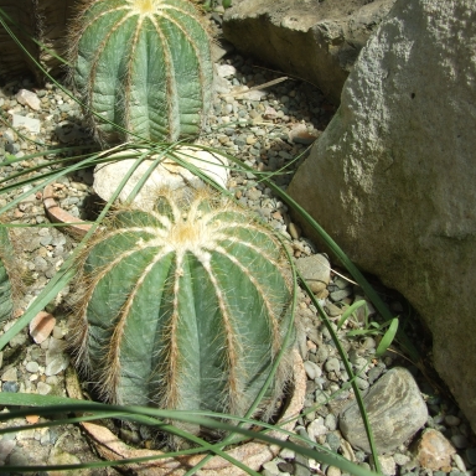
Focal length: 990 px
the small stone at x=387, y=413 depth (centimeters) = 79.2
